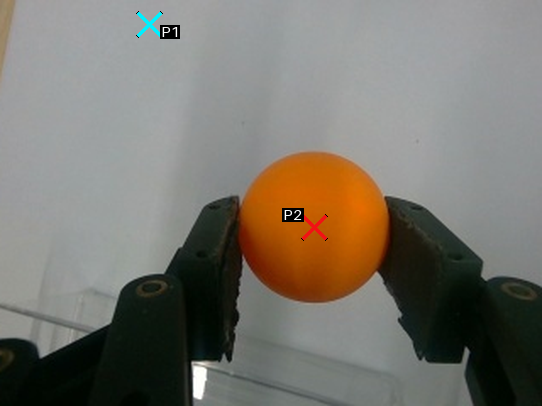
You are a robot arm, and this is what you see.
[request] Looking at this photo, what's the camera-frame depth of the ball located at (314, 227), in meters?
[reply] 0.075
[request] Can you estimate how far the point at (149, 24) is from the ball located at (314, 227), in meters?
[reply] 0.303
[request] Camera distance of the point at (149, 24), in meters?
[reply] 0.310
